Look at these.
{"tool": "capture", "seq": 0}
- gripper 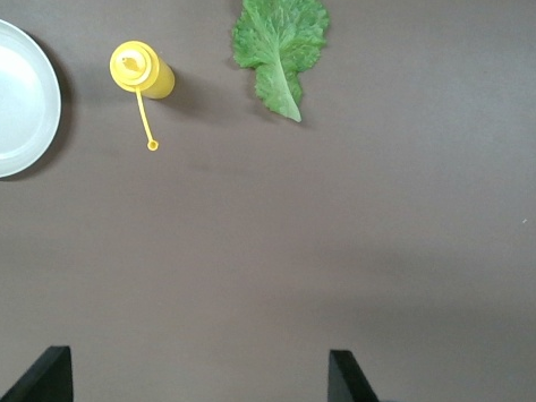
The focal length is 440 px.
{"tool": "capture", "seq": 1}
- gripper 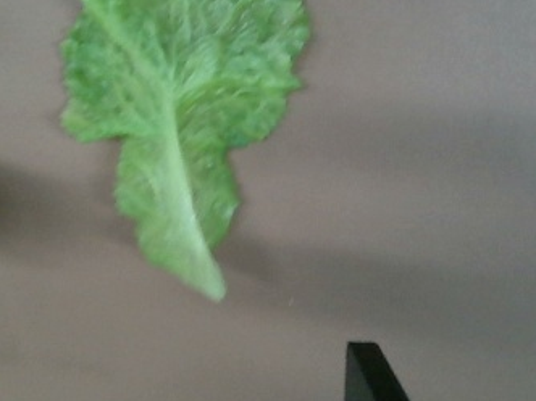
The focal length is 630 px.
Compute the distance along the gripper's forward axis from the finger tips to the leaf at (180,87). That'd be 14.0 cm.
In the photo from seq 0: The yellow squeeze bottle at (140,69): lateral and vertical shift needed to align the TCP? Approximately 7.3 cm to the left and 15.3 cm up.
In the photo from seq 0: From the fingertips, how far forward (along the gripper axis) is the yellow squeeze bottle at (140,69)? 26.9 cm or so.
